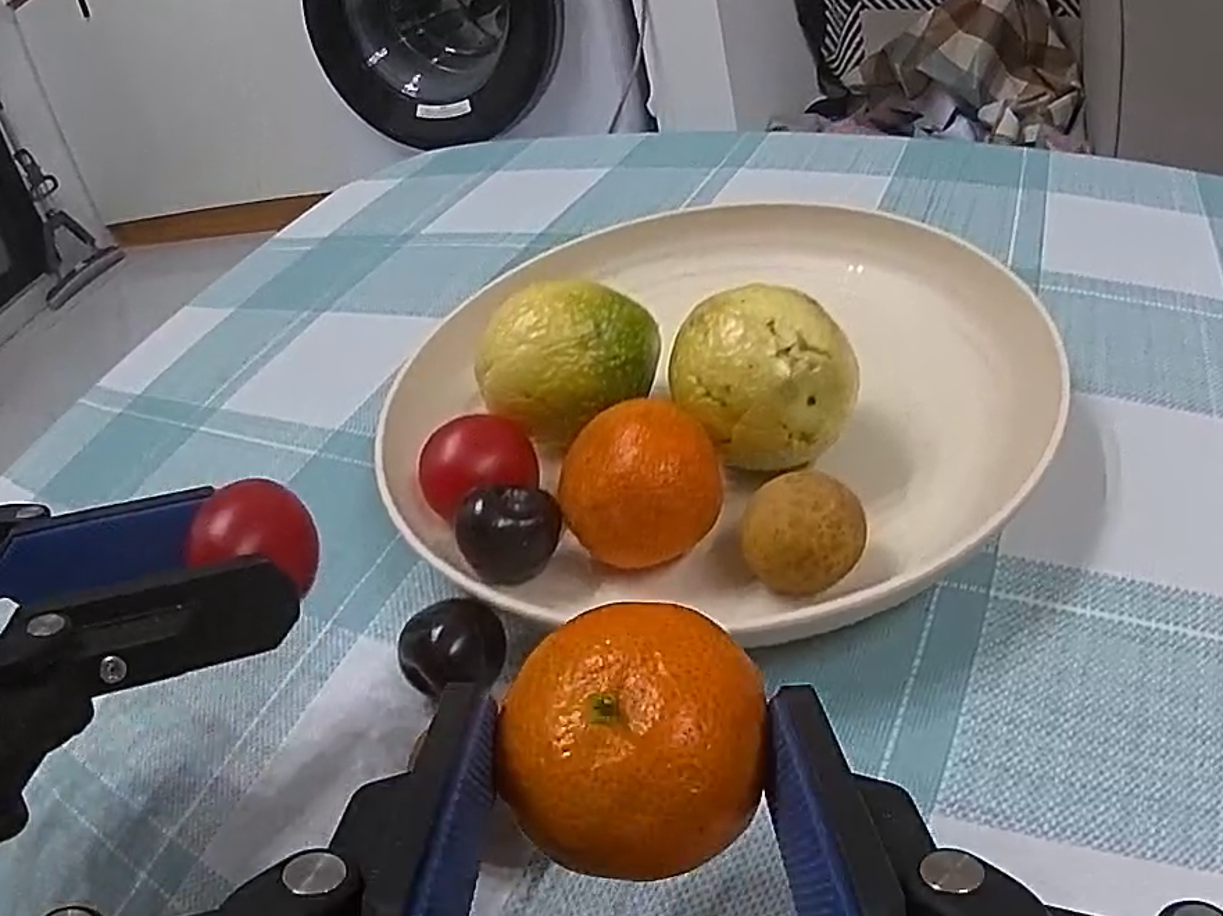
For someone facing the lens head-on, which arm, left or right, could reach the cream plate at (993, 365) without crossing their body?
left
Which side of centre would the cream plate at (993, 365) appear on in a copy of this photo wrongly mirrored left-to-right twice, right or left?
right
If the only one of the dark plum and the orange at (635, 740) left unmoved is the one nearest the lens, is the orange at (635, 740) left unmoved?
yes
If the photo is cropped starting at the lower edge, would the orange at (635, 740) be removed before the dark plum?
yes
